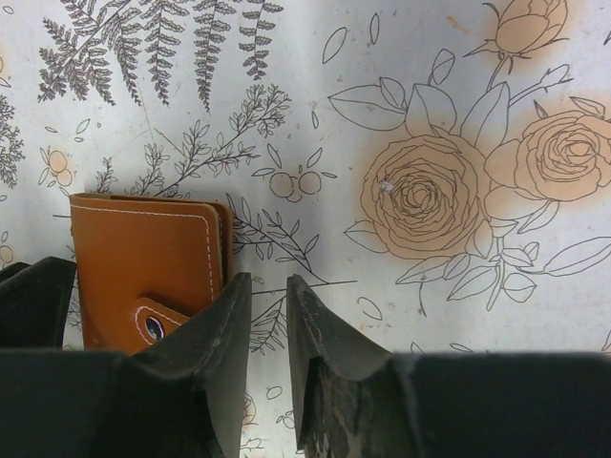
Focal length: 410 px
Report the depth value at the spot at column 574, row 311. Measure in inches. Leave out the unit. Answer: 5.3
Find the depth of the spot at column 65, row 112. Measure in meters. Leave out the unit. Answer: 0.169
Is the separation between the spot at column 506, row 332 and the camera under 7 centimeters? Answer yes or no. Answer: No
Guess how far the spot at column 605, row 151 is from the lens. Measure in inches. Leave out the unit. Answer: 4.9
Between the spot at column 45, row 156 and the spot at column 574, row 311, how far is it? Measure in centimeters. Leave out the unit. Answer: 21.2
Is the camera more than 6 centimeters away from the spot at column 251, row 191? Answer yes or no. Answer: Yes
